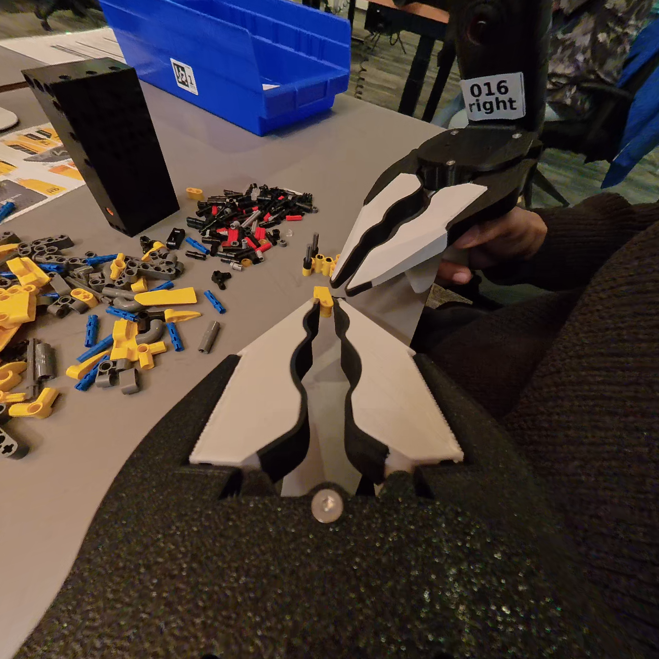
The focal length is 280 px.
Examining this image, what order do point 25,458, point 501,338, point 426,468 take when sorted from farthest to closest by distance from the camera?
point 501,338 → point 25,458 → point 426,468

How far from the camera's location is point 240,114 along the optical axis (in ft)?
1.217

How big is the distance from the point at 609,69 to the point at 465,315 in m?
1.866

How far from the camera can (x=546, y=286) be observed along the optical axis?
27.3cm

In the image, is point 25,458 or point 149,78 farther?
point 149,78

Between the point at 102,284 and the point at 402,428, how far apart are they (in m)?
0.232

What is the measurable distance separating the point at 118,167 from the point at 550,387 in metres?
0.314

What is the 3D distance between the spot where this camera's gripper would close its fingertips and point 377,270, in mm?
36

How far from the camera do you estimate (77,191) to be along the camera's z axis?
0.264 meters

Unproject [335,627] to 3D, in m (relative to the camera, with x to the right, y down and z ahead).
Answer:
(0.001, 0.042, 0.039)

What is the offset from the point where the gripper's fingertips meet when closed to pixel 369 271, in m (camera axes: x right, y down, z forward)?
(0.023, -0.020, 0.010)

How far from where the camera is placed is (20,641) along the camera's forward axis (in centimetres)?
10.9

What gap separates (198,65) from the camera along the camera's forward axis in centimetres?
35.2

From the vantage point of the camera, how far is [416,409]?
0.249ft

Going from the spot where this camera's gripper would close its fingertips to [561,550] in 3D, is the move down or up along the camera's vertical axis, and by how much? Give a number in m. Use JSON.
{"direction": "down", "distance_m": 0.054}

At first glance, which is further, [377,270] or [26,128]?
[26,128]

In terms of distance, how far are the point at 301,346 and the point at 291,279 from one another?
15.1 cm

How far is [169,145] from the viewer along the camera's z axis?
33.5 cm

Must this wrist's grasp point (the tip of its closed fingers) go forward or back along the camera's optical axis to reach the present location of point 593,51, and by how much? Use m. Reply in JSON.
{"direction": "forward", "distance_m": 1.069}

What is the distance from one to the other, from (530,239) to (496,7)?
0.497ft

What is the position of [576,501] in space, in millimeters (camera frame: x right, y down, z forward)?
(100, 70, 112)

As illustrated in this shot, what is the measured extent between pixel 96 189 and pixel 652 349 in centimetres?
35.1

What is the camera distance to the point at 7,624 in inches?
4.37

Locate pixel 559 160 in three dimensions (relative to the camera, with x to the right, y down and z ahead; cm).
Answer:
(202.7, -148.7, 243.2)

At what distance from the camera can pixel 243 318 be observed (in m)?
0.210

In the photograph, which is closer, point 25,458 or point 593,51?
point 25,458

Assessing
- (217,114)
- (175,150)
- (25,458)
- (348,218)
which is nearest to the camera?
(25,458)
